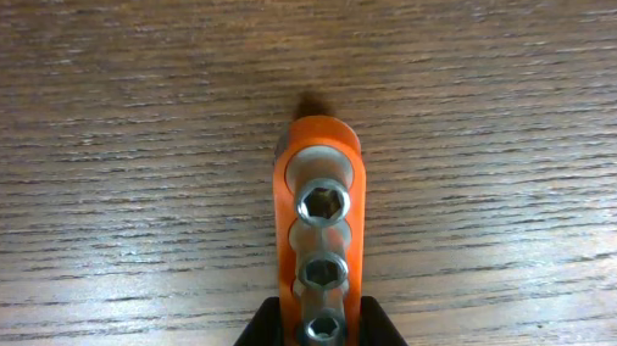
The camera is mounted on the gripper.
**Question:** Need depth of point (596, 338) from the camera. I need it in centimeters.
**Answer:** 10.6

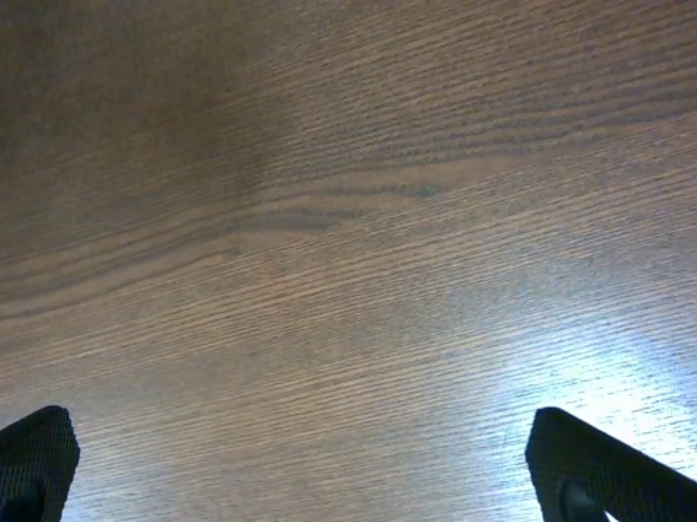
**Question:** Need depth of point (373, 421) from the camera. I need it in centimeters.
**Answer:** 23.3

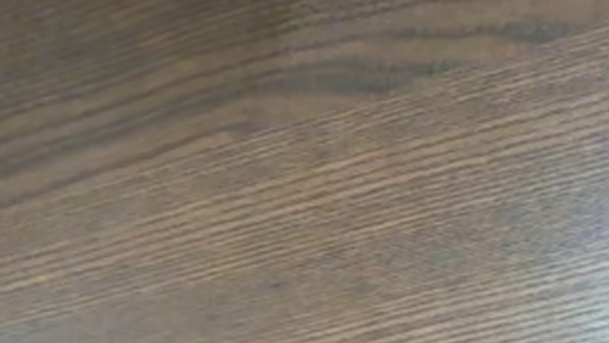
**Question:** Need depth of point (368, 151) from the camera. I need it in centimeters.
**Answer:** 22.5

